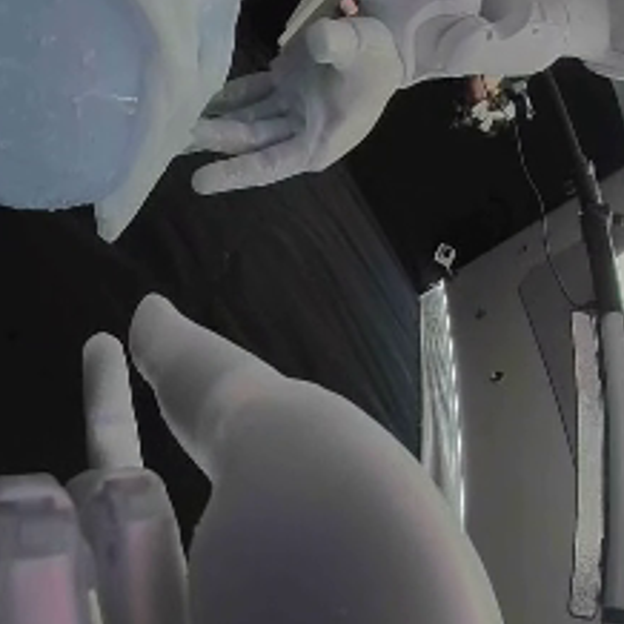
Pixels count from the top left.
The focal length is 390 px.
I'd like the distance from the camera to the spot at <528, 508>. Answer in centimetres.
153.7 cm
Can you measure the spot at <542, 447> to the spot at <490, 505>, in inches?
13.4 in
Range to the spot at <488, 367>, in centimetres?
229.3 cm
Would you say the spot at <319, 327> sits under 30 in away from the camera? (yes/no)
No
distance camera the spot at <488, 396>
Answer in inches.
84.4 in
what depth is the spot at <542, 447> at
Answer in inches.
66.8 in
